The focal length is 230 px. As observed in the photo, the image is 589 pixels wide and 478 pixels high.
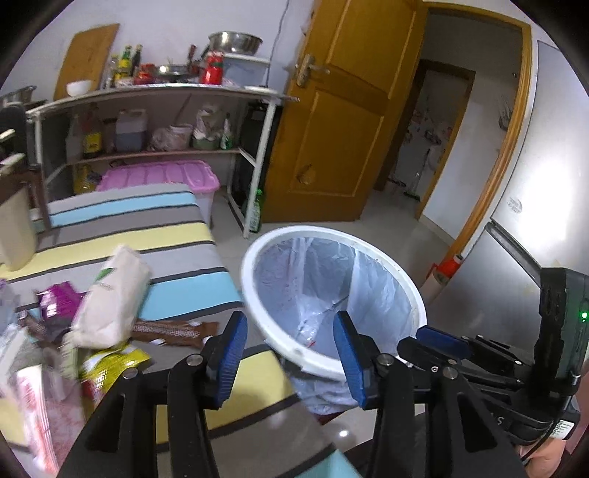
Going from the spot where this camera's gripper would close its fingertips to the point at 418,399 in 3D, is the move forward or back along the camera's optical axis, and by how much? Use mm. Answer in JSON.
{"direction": "back", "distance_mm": 67}

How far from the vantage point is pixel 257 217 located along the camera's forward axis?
1158 millimetres

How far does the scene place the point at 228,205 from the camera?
140.1 cm

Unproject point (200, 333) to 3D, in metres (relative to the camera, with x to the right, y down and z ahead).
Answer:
(-0.073, 0.061, 0.164)

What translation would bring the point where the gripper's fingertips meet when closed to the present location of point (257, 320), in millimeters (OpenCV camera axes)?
(-32, 23, 69)

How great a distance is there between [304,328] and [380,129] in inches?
54.40

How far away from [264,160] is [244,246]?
0.472 m

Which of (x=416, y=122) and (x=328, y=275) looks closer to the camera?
(x=328, y=275)

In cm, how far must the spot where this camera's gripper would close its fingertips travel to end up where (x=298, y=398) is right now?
8.2

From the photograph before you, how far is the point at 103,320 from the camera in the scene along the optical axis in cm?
11.6

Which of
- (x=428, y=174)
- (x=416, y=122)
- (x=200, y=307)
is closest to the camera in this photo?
(x=200, y=307)

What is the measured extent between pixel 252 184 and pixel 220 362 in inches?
39.97

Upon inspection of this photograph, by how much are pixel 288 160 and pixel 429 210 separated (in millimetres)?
1890

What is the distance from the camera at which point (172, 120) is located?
0.948m

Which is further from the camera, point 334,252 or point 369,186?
point 369,186

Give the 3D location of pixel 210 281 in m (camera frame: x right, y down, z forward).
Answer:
(-0.085, 0.026, 0.226)

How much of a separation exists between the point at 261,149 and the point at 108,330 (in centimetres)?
94.1

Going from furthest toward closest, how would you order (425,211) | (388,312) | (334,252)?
1. (425,211)
2. (334,252)
3. (388,312)

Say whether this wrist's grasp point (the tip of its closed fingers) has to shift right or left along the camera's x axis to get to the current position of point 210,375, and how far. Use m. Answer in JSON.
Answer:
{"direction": "left", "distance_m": 0.030}

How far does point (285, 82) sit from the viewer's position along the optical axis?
3.554 ft

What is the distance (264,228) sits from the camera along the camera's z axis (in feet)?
4.262

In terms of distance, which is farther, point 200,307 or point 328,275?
point 328,275

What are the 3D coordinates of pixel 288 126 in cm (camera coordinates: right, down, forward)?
(-2.0, -65.3, 99.9)

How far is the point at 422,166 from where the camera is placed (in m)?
3.079

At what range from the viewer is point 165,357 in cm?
14.9

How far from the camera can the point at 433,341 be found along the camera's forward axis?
167 mm

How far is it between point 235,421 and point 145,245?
0.222 metres
